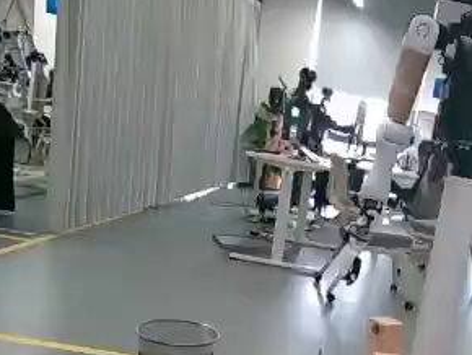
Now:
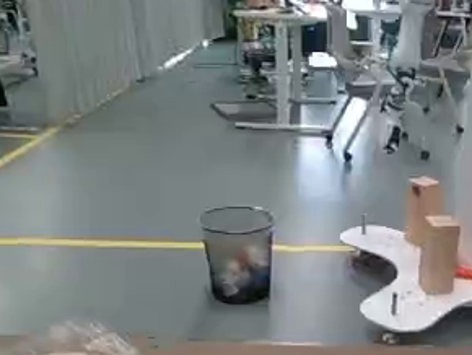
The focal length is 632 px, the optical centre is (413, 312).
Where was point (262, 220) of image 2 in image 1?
[205, 337]
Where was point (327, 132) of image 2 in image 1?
[317, 273]
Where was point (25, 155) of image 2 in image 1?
[9, 255]
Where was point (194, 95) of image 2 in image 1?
[201, 225]
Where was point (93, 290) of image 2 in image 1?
out of view
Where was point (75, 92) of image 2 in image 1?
[81, 206]
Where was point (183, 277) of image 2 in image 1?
out of view
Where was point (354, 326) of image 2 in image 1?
out of view
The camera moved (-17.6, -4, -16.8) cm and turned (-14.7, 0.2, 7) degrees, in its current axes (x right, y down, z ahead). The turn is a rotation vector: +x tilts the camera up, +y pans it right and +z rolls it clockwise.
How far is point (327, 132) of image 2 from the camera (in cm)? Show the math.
Match in image 1: (317, 273)
Lens distortion: small
Without the rotation = (317, 273) rotated by (14.7, -0.2, -7) degrees = (296, 117)
Disparity in x = 296 - 327 = -31 px
Pixels from centre = 296 - 413 = -117 px
Depth = (focal length * move right - pixels from centre * move ahead) / disparity = (632 * (-17.6) - (-117) * (-16.8)) / (-31) = (-11123.2 - 1965.6) / (-31) = -13088.8 / (-31) = 422.2 cm
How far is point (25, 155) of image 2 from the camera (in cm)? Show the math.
Match in image 1: (9, 255)
Lens distortion: too large to triangulate
Estimated depth: about 346.9 cm
